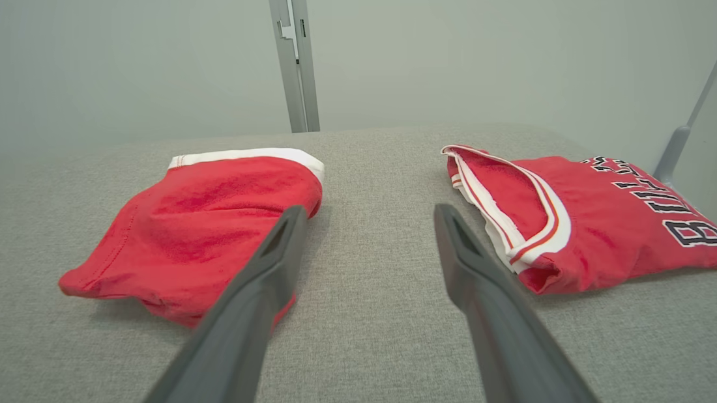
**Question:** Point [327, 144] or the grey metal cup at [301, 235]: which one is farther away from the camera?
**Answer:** Not in view

**Question:** If I drew a straight line from point [508, 354] to point [468, 20], how long would it be (inches)?
**Answer:** 27.8

**Question:** depth from camera for point [597, 265]
[inches]
**Answer:** 8.8

